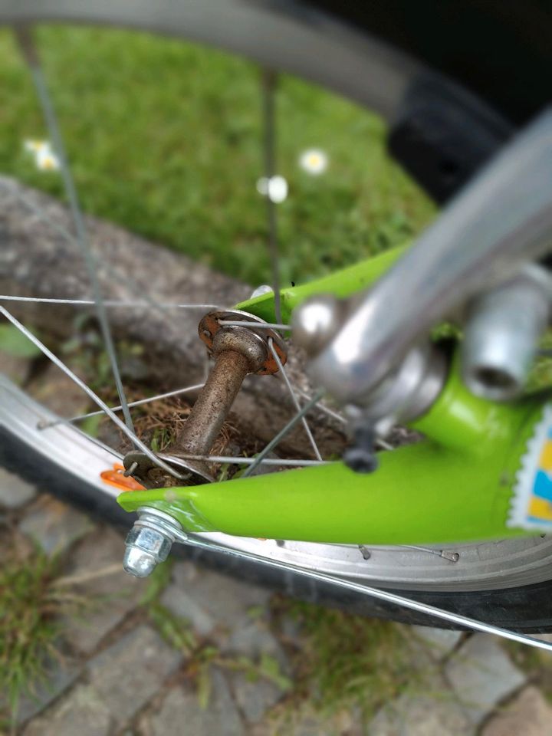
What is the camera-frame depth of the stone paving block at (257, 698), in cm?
34.4
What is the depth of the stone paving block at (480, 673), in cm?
35.6
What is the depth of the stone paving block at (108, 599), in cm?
36.5
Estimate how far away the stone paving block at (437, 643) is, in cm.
36.0
